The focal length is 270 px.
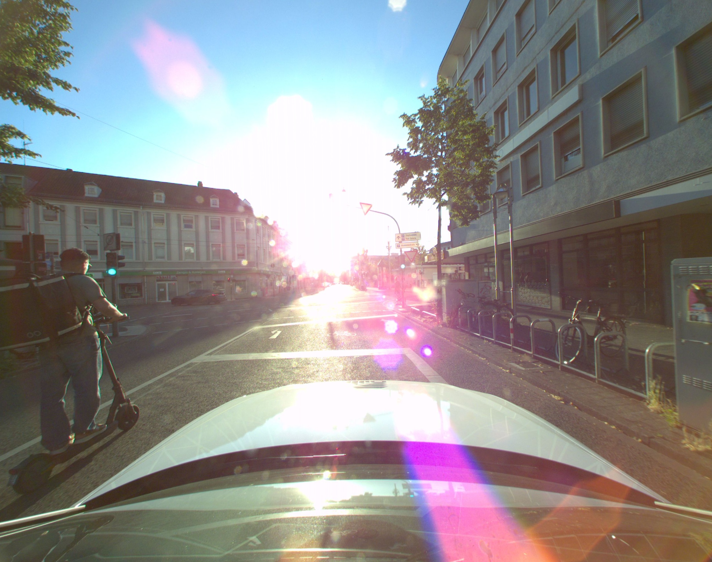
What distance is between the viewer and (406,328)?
342 inches

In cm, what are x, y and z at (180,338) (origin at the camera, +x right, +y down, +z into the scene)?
(-566, 183, 834)

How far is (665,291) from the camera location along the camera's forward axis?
2650mm

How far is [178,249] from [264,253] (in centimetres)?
1145

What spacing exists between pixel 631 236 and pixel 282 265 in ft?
163

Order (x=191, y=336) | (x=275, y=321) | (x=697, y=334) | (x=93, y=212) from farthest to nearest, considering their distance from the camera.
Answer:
(x=93, y=212), (x=275, y=321), (x=191, y=336), (x=697, y=334)

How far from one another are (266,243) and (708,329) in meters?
43.7

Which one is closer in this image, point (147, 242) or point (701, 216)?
point (701, 216)

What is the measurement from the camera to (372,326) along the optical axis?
30.3 ft

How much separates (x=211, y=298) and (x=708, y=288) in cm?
2709

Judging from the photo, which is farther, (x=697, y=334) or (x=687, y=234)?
(x=687, y=234)

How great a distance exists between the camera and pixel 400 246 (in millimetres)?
15635

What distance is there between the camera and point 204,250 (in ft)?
109

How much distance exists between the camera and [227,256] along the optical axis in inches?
1350

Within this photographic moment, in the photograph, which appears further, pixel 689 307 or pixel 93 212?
pixel 93 212

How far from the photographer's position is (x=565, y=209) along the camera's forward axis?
9567 millimetres

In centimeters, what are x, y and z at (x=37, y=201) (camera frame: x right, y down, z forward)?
(-863, -207, 711)

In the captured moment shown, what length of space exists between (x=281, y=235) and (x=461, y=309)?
47.2 meters

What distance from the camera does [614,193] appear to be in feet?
25.9

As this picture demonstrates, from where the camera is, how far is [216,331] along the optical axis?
30.4 feet

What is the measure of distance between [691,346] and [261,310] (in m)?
16.6

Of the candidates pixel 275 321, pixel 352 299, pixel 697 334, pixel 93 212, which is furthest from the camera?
pixel 93 212

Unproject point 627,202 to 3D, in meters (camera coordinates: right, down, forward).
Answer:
(6.14, -1.74, 6.14)
